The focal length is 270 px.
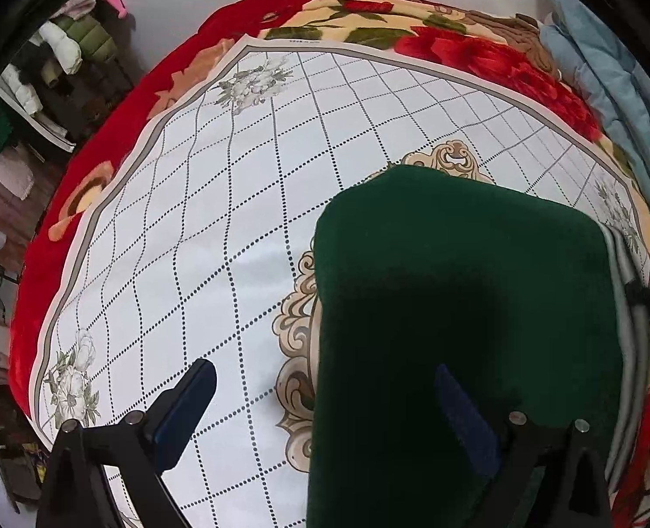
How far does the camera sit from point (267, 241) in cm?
22.4

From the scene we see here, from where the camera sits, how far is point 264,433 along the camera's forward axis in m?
0.166

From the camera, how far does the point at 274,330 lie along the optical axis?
0.644ft

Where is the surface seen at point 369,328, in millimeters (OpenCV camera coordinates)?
(22, 31, 124)

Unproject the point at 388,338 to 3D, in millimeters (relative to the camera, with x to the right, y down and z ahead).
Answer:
(30, 35, 121)

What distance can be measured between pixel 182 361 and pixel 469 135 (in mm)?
392

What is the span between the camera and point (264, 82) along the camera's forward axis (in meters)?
0.334

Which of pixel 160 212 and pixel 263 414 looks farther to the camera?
pixel 160 212

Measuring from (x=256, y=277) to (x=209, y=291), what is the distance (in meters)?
0.044

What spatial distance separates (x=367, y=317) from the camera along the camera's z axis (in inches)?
4.98

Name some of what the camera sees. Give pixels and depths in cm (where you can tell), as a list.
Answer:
- red floral blanket (102, 148)
- dark green sweater (464, 301): 12.2 cm
- white checked cloth (217, 257): 22.3 cm

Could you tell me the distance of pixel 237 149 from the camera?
27.3 centimetres

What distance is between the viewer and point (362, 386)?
0.114m

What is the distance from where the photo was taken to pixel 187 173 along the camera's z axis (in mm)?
269

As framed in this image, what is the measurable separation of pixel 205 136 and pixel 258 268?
210mm

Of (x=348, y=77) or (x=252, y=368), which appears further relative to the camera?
(x=348, y=77)

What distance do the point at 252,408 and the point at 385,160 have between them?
0.821ft

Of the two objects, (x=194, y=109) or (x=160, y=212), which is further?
(x=194, y=109)
